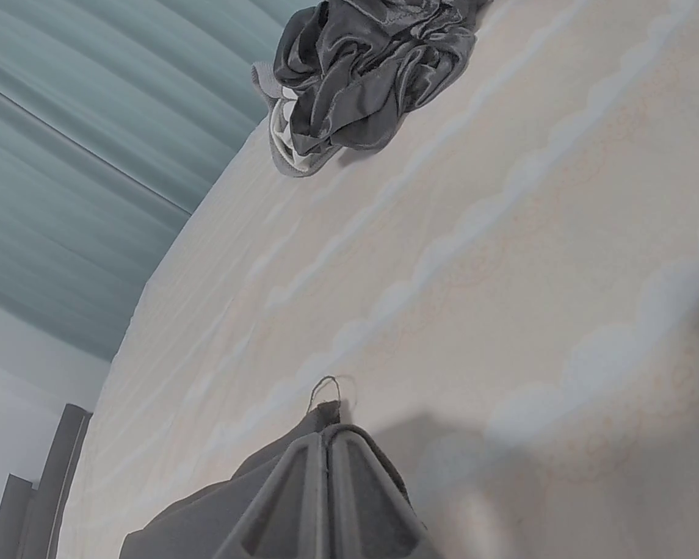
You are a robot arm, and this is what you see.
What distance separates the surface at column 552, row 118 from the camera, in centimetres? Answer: 12.5
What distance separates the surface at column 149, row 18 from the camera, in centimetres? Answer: 90.6
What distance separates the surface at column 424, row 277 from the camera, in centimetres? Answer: 14.0
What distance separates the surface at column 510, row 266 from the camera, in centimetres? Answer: 11.1
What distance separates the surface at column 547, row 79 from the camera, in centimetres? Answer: 13.6
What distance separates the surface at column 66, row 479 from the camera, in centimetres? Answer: 139.9
